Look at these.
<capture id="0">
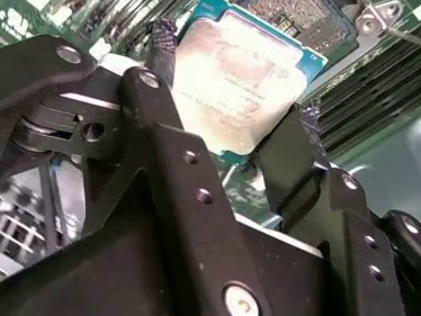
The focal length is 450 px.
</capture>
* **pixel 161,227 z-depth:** 3.0 in
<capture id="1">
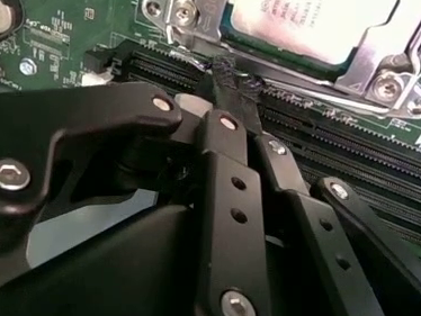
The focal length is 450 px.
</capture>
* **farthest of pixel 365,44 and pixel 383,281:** pixel 365,44
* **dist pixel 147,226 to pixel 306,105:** 3.7 in
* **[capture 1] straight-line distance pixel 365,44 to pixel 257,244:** 3.2 in
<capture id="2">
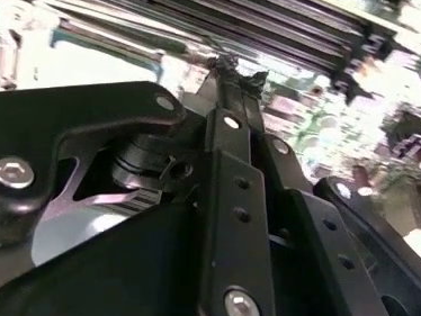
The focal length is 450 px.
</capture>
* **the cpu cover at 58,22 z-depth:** 6.0 in
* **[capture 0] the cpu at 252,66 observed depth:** 5.4 in
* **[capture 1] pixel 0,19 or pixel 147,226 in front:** pixel 147,226
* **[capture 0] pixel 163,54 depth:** 5.1 in
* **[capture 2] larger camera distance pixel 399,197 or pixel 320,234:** pixel 399,197
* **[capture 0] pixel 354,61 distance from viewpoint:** 8.7 in
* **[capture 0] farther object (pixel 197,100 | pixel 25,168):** pixel 197,100
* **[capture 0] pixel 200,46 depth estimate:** 5.3 in
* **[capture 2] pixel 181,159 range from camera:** 4.4 in
